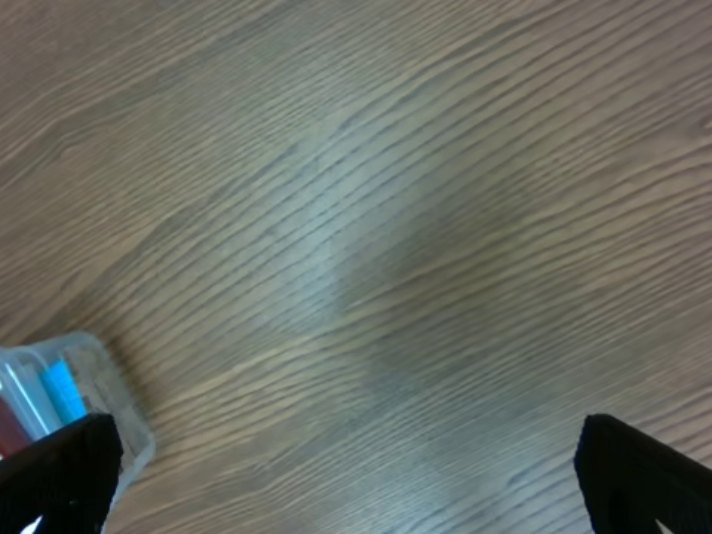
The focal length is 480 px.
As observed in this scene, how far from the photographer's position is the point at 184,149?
344 mm

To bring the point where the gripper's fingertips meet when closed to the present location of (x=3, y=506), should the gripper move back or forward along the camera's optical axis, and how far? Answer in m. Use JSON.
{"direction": "back", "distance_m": 0.031}

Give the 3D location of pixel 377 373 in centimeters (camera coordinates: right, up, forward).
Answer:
(1.6, -7.7, 35.3)

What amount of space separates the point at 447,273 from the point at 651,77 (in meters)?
0.187

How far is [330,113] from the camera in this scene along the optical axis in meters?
0.336

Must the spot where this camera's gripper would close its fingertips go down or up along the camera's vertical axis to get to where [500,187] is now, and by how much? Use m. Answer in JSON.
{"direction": "up", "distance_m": 0.089}

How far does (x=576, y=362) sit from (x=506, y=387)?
0.052 metres

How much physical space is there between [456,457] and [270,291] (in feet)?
0.600

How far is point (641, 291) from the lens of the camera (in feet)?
1.105

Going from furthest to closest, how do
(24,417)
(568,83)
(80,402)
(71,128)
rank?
(71,128) → (568,83) → (80,402) → (24,417)

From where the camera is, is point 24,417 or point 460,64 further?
point 460,64

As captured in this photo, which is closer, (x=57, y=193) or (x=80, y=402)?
(x=80, y=402)

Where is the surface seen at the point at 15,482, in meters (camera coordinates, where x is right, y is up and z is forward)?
(-0.048, -0.031, 0.066)

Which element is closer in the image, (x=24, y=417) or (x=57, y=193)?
(x=24, y=417)

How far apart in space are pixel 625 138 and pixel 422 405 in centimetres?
23.2

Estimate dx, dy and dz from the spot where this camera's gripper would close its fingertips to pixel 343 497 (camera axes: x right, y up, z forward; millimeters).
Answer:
(-7, -140, 269)

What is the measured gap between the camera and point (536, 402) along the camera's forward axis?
1.144 feet

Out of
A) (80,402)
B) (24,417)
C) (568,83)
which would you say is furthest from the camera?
(568,83)

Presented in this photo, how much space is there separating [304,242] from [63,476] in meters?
0.275

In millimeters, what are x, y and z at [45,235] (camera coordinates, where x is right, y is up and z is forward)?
(-236, 24, 356)

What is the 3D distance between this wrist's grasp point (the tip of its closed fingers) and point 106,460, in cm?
4.5

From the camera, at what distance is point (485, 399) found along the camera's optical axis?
1.149ft

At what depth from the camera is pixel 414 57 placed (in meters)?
0.329

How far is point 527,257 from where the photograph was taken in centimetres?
33.9

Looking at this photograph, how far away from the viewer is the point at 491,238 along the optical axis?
0.339 metres

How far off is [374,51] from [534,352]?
23.9cm

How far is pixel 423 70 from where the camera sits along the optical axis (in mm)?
329
